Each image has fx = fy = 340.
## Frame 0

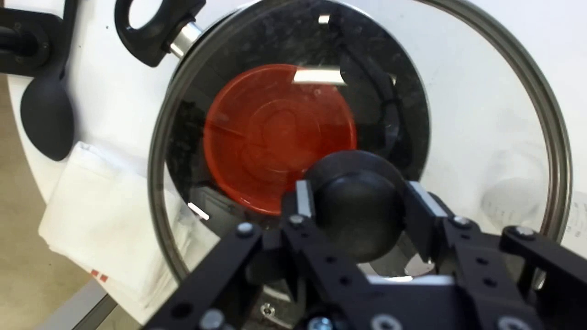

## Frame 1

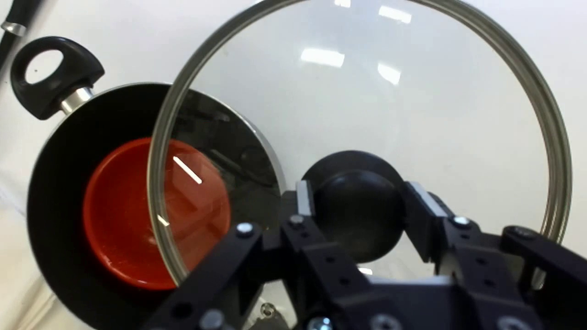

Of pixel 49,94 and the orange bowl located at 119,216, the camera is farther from the orange bowl located at 119,216.
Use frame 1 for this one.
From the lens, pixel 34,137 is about 41.9 cm away.
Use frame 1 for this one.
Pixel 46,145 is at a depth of 30.5 cm.
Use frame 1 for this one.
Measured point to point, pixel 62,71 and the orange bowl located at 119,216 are 16.1 cm apart.
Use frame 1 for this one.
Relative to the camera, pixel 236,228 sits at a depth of 11.6 cm.
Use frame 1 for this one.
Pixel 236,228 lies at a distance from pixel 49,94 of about 29.3 cm.
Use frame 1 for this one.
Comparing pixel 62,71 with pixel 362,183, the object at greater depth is pixel 62,71.
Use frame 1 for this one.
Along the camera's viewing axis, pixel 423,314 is 8.6 cm out.
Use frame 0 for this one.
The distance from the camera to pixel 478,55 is 37.7 cm.
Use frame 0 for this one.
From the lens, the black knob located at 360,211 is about 15.4 cm away.
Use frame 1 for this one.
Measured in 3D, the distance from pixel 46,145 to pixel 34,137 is 15.2 cm.
